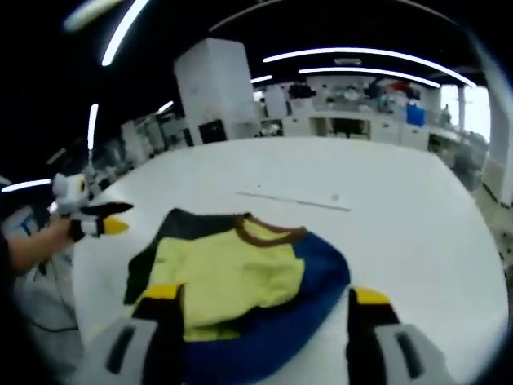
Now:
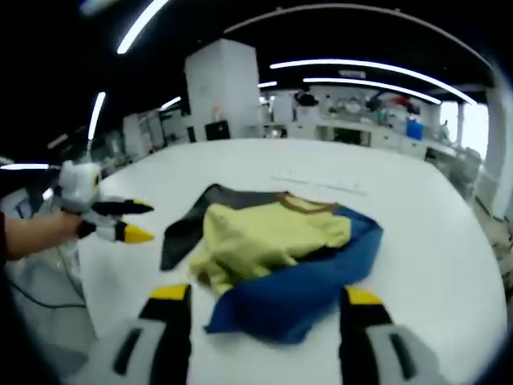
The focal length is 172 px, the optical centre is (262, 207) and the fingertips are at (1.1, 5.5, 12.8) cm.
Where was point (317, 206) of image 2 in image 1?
[277, 235]
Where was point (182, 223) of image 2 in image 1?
[142, 255]
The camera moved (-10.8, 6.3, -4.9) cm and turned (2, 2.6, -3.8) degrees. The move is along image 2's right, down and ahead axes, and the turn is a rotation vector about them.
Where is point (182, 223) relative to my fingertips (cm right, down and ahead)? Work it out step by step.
In image 1: (142, 255)
Lens distortion: too large to triangulate
Depth ≈ 30.3 cm
Right of the camera ≈ -15.4 cm
Down from the camera ≈ 3.0 cm
Offset = (right, down, depth) - fingertips = (-15.4, 3.0, 30.3) - (1.1, 5.5, 12.8) = (-16.5, -2.5, 17.5) cm
Would closing now pinch that exact spot? no
